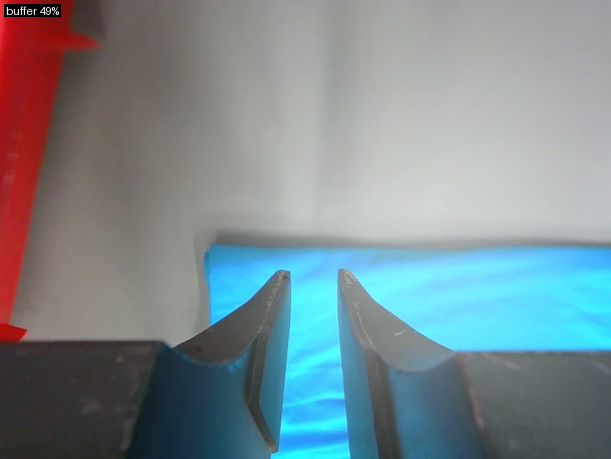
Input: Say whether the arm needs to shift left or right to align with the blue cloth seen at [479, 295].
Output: Compared with the jaws, the blue cloth seen at [479, 295] is off to the right.
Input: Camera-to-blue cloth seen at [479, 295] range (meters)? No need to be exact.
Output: The camera sees the blue cloth seen at [479, 295] at a depth of 0.22 m.
